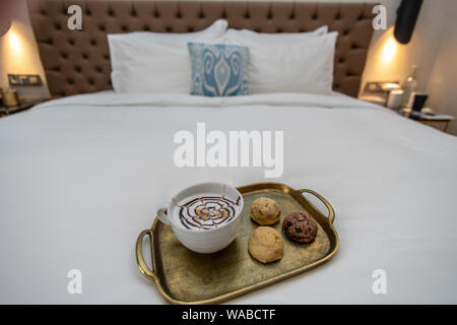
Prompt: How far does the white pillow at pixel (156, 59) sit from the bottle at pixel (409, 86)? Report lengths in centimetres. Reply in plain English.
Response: The distance from the bottle at pixel (409, 86) to the white pillow at pixel (156, 59) is 168.0 centimetres.

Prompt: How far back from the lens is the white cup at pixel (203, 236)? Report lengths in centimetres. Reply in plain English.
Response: The depth of the white cup at pixel (203, 236) is 42.8 centimetres.

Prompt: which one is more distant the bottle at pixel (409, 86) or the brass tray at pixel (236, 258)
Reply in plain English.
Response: For the bottle at pixel (409, 86) versus the brass tray at pixel (236, 258), the deeper object is the bottle.

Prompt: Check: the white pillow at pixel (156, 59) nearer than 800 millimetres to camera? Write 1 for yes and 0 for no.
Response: 0

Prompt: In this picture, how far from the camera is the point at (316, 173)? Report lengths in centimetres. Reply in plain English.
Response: Looking through the camera, the point at (316, 173) is about 67.2 centimetres away.

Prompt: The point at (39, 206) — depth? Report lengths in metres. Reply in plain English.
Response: The point at (39, 206) sits 0.546 metres from the camera.

